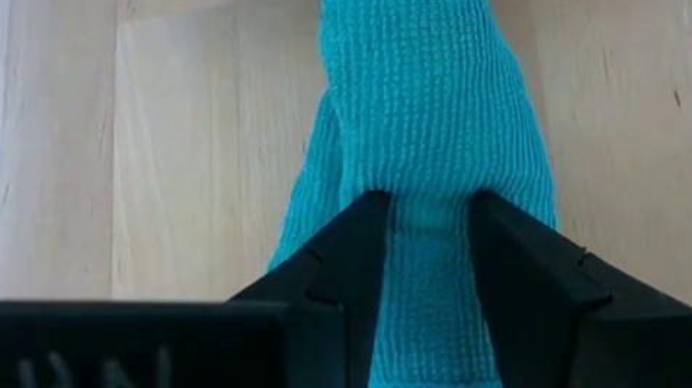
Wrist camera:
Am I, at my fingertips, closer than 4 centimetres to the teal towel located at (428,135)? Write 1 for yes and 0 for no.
1
